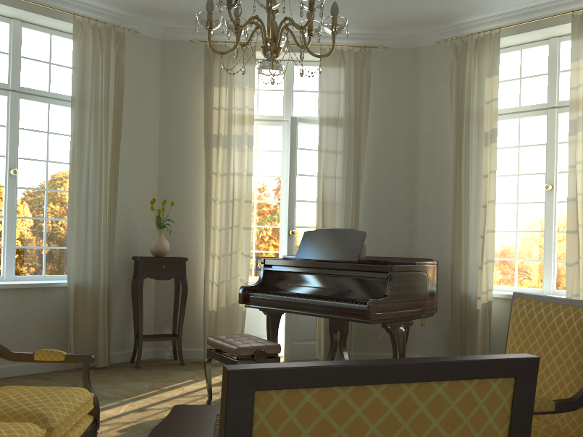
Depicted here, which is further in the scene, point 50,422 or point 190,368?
point 190,368

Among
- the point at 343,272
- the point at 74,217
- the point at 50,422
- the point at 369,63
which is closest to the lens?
the point at 50,422

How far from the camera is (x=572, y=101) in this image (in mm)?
5668

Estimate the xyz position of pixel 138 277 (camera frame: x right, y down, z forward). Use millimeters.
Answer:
(-1534, 595, 6494)

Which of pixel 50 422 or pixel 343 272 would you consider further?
pixel 343 272

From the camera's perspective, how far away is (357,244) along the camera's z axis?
5.22 m

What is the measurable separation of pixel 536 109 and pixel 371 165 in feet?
5.87

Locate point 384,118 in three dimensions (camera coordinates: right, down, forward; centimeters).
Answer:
(103, -111, 710)

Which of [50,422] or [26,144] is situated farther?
[26,144]

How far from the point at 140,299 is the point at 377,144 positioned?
302cm

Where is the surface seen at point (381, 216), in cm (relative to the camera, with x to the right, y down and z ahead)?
(99, -2, 706)

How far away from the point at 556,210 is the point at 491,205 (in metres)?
0.65

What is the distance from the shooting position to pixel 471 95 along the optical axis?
21.1ft

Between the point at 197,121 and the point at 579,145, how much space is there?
390 centimetres

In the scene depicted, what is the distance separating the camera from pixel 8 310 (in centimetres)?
597

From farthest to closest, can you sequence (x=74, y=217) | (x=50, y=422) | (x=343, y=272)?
(x=74, y=217) → (x=343, y=272) → (x=50, y=422)

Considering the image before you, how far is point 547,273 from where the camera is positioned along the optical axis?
6.22 metres

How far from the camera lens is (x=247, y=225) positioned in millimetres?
6898

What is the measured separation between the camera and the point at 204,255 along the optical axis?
7.07m

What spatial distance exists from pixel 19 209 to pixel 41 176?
395 mm

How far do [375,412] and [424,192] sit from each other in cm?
591

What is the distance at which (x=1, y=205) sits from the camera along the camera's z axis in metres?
6.26

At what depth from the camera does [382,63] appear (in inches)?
280
